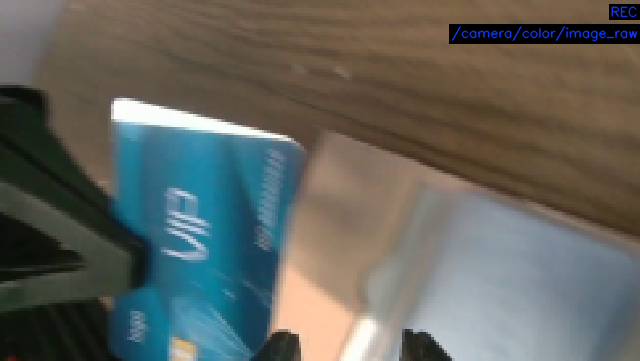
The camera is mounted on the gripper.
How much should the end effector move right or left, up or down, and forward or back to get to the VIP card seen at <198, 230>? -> You'd move 4.2cm left, 1.1cm up and 3.5cm forward.
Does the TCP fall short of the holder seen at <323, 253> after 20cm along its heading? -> No
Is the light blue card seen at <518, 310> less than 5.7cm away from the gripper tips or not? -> No
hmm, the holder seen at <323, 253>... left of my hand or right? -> Left, as far as I can tell.
